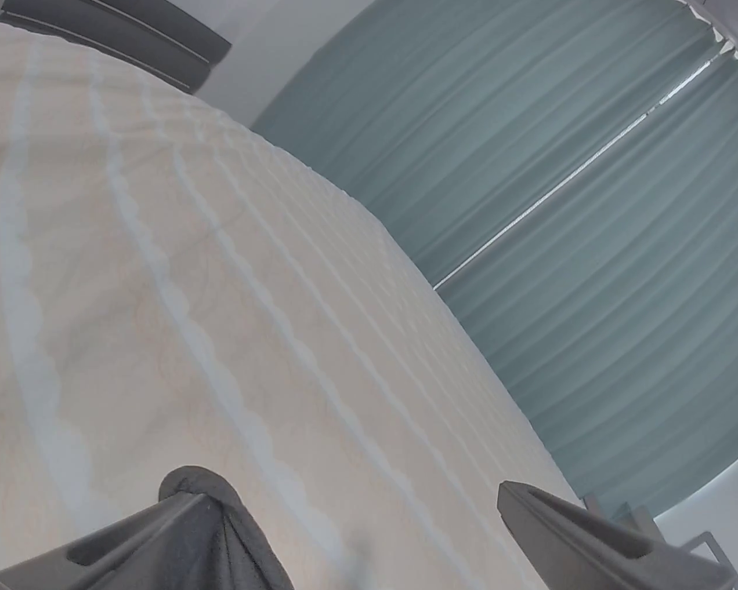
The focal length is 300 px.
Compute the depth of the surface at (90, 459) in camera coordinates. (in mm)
About 63mm.

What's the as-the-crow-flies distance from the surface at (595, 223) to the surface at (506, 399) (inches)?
Around 36.4in.

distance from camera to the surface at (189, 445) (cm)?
9.5cm.

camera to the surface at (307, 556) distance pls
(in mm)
Looks like 92mm.

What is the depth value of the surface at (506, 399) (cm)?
Estimated at 79.3cm.

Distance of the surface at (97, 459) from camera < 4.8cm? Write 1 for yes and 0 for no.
0

